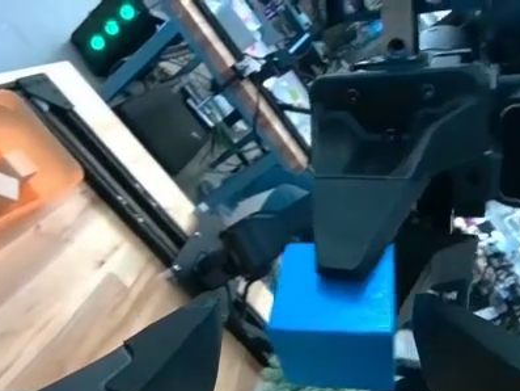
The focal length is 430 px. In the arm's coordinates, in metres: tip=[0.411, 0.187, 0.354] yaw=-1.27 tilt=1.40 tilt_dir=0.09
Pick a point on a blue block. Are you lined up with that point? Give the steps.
Blue block: at (333, 315)
Spot straight below the gripper: (326, 314)
Error right in the picture: about -0.002 m
Error up in the picture: about -0.004 m
Picture right, in the arm's axes = (cos(yaw), sin(yaw)) = (cos(-1.27), sin(-1.27)) = (0.296, -0.955)
Picture up, in the arm's axes = (-sin(yaw), cos(yaw)) = (0.955, 0.296)
Move = error right * picture right + error up * picture up = -0.002 * (0.296, -0.955) + (-0.004) * (0.955, 0.296) = (-0.004, 0.001) m
New position = tip + move = (0.411, 0.187) + (-0.004, 0.001) = (0.407, 0.188) m
Length of the move = sqrt((-0.004)^2 + 0.001^2) = 0.004 m
Lined up (within 0.02 m)? 0.004 < 0.02, so yes
